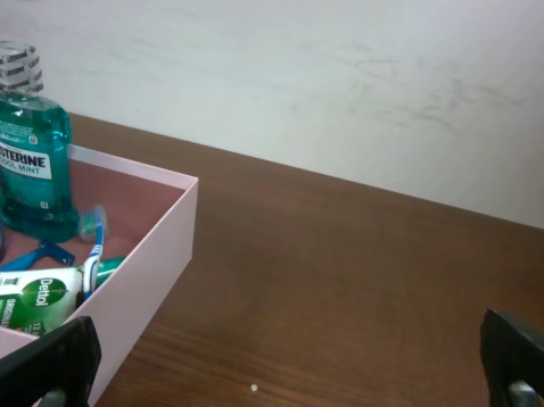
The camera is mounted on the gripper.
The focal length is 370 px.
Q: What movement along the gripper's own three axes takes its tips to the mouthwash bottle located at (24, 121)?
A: left 0.201 metres; up 0.008 metres; forward 0.218 metres
